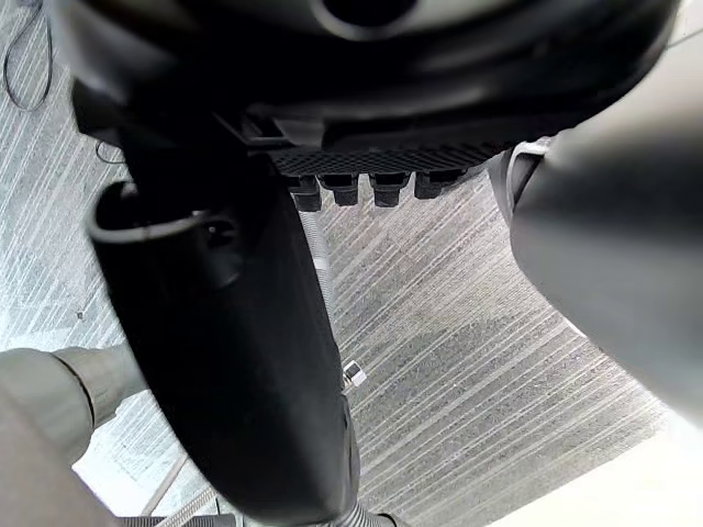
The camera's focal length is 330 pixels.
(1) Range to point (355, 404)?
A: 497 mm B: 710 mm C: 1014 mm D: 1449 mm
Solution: B
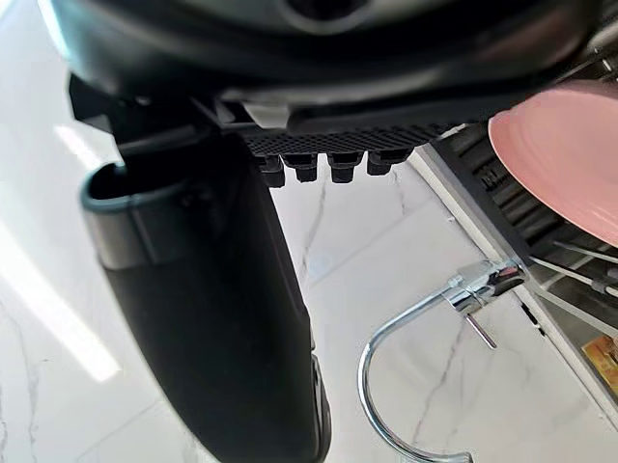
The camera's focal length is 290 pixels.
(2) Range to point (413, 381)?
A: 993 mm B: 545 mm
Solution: B
